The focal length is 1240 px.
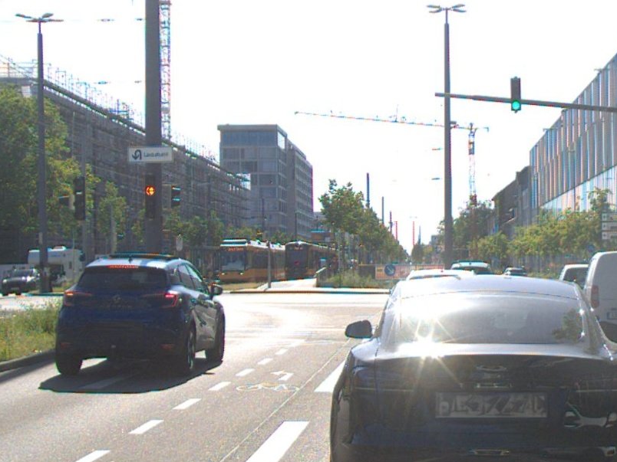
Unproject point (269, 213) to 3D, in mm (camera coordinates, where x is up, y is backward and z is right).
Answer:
(899, -68781, -2069)

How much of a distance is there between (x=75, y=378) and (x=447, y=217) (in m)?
51.3

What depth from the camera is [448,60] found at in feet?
221

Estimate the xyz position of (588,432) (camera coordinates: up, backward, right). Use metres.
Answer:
(-1.06, -6.65, 1.53)

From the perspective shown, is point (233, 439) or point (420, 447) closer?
point (420, 447)

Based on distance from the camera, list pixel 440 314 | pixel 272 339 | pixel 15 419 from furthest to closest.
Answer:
pixel 272 339 > pixel 15 419 > pixel 440 314

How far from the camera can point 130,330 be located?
16.8m

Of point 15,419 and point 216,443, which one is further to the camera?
point 15,419

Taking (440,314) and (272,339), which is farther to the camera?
(272,339)

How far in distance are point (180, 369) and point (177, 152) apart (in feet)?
52.1

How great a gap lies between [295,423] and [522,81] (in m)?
20.9

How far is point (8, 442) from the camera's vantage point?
36.6 ft

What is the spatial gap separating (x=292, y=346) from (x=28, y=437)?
1185 centimetres

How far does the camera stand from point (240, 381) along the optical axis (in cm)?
1650

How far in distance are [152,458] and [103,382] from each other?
20.9 feet

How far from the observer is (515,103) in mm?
31613

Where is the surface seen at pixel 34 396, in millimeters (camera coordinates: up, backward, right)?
(-1838, -14903, -3136)

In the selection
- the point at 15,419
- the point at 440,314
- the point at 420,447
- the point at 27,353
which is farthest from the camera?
the point at 27,353

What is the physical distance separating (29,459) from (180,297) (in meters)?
7.14

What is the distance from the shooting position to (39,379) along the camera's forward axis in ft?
55.3

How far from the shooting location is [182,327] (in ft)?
55.2

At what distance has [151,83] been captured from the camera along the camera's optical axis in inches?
1288

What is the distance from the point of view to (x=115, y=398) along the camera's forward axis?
14.5 meters
